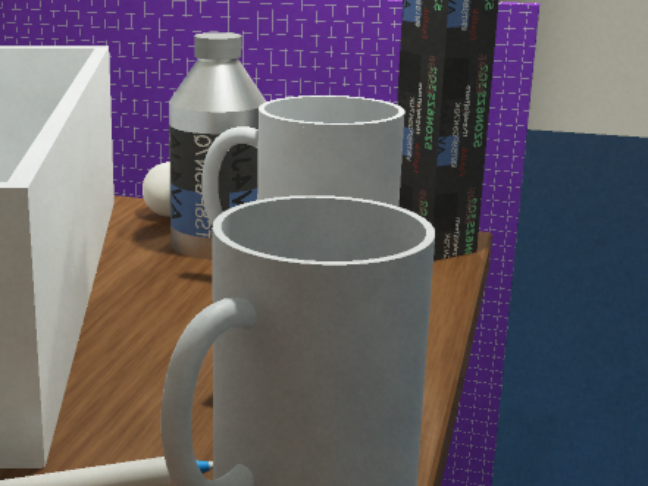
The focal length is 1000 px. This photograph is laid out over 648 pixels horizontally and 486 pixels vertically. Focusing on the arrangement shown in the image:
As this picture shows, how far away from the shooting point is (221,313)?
321mm

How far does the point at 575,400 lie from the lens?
7.622 feet

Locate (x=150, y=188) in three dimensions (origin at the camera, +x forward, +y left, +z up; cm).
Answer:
(71.2, 12.4, 3.9)

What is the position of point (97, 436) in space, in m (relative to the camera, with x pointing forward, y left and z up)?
(0.431, 0.098, -0.085)

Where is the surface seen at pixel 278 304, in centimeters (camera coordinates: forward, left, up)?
(32.8, 1.5, -2.0)

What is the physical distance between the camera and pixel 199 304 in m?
0.576

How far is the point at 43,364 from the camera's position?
0.402m

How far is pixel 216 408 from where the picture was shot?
1.197 ft

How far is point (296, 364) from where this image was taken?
333mm

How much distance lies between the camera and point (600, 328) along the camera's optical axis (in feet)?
8.916

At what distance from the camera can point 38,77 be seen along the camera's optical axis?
71.4cm

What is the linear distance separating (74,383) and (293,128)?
6.94 inches

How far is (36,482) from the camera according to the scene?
14.69 inches
